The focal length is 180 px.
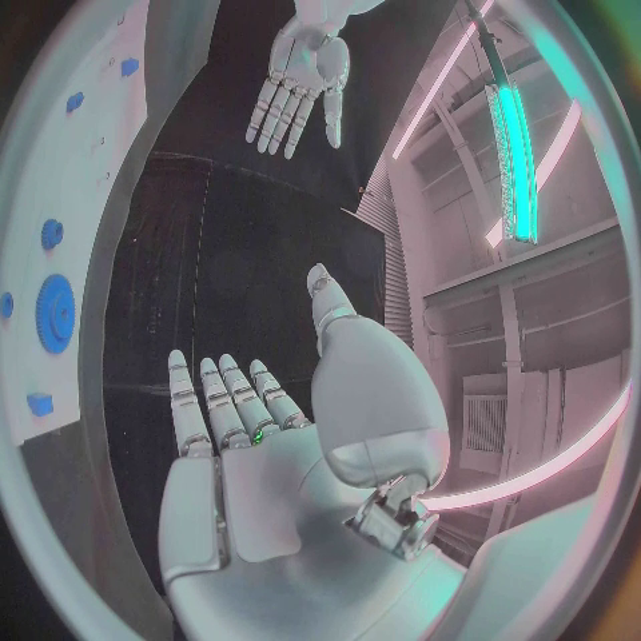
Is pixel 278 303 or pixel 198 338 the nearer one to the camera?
pixel 198 338

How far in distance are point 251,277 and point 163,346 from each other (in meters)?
0.447

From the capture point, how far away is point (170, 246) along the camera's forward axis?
1.851 ft

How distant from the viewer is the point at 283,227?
0.839 metres

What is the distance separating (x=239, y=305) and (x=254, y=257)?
18.6 cm

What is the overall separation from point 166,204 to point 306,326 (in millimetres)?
784

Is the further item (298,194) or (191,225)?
(298,194)

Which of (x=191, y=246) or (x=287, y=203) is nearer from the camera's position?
(x=191, y=246)

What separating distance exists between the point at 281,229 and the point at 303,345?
0.470 metres

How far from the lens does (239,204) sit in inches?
28.67

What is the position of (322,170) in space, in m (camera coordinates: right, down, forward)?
(0.048, -0.688, 0.895)

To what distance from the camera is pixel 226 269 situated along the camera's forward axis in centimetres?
70.5

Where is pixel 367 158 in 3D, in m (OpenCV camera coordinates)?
(0.346, -0.836, 0.951)

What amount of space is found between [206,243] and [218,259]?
0.260 ft

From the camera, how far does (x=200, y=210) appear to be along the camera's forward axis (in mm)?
638

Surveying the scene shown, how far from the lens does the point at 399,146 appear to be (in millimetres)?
1608

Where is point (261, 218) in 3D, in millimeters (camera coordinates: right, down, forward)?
(-251, -388, 780)

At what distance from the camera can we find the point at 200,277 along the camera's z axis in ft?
2.137

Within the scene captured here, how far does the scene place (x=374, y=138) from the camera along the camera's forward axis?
0.870 m

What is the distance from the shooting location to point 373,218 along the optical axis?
1.258 meters

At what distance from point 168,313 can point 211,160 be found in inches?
23.54
